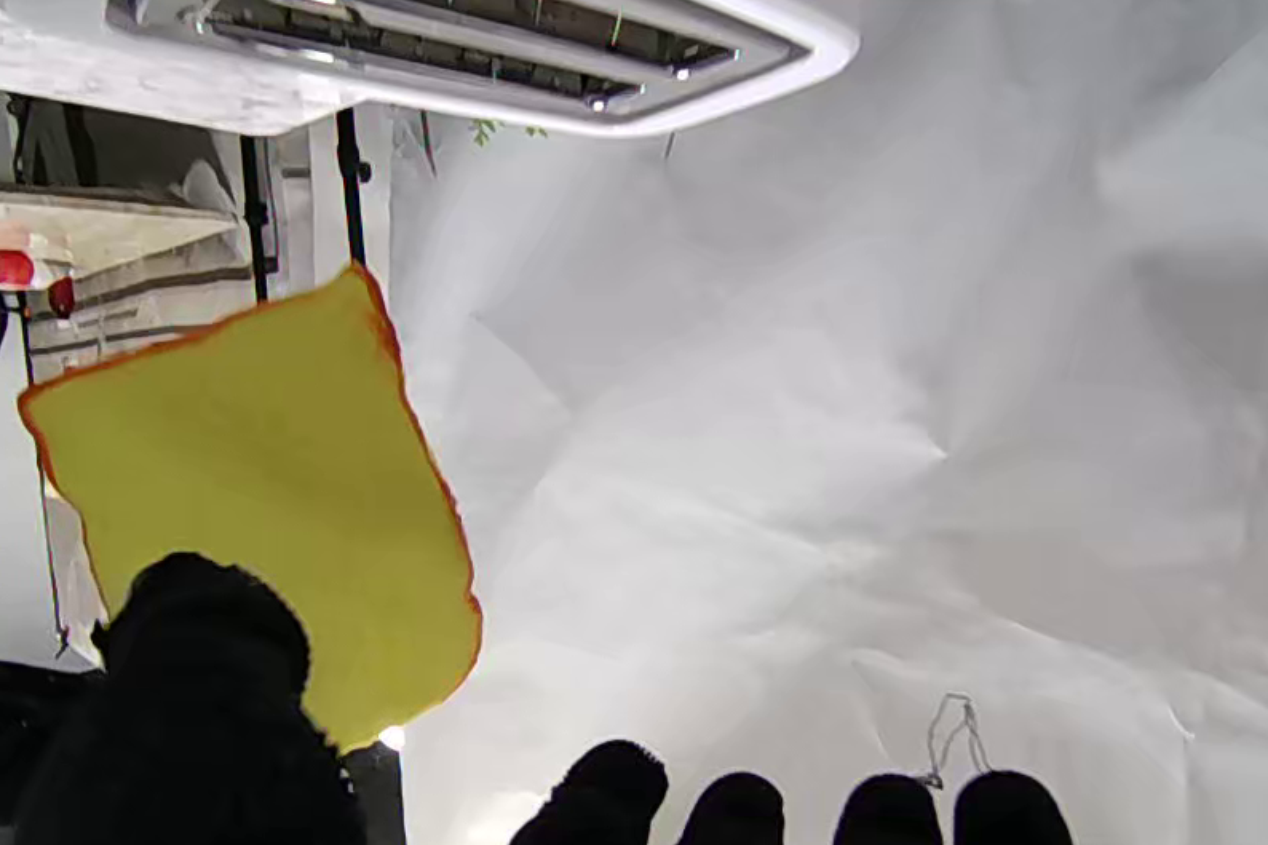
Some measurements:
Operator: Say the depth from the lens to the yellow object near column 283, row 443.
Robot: Estimated at 10.4 in.
